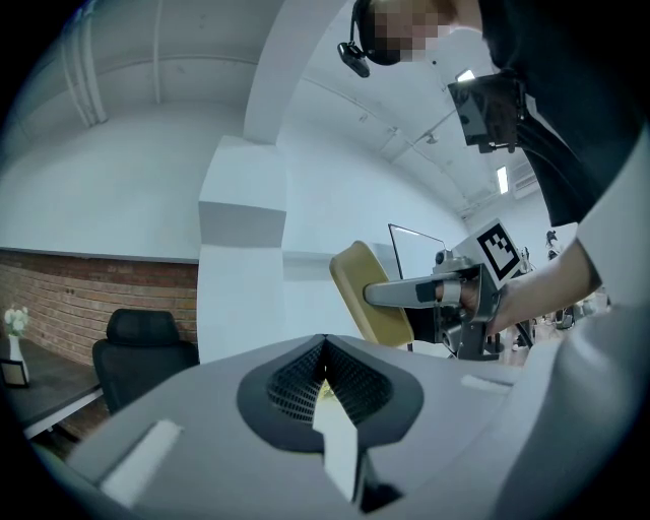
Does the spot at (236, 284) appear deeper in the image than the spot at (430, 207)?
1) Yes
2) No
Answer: 2) No
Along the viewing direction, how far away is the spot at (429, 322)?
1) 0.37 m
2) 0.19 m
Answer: 2) 0.19 m
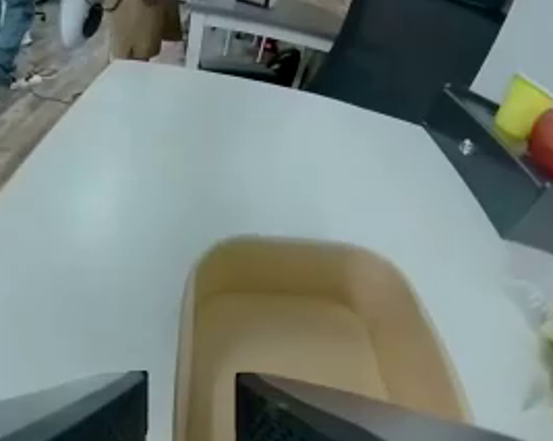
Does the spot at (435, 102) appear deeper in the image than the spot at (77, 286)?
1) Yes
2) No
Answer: 1) Yes
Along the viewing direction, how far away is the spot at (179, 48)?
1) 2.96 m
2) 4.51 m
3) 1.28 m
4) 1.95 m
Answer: 1) 2.96 m
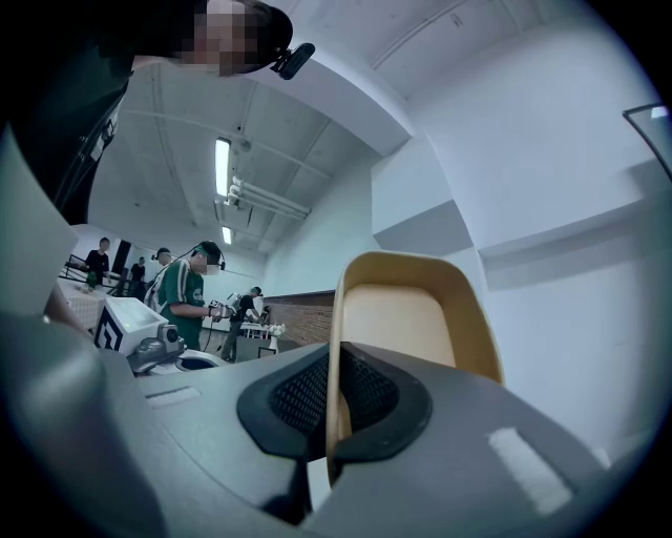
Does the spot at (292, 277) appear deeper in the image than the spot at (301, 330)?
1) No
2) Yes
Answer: 2) Yes
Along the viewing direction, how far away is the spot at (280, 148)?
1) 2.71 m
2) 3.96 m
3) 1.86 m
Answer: 3) 1.86 m
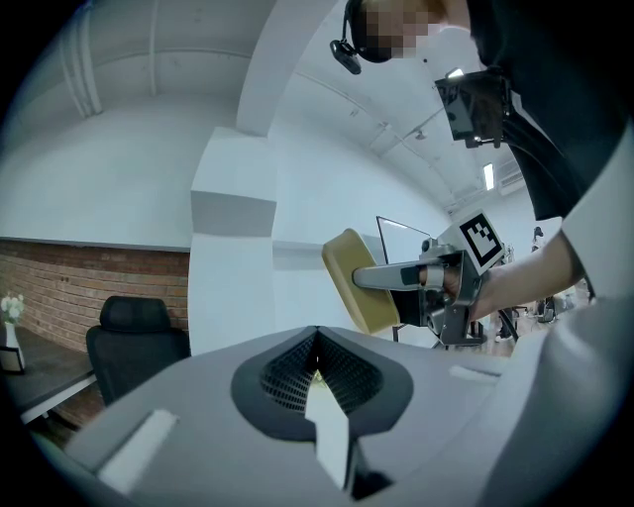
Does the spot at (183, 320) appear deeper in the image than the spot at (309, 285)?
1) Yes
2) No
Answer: 2) No
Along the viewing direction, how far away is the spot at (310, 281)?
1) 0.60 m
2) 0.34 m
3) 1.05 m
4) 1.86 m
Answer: 3) 1.05 m
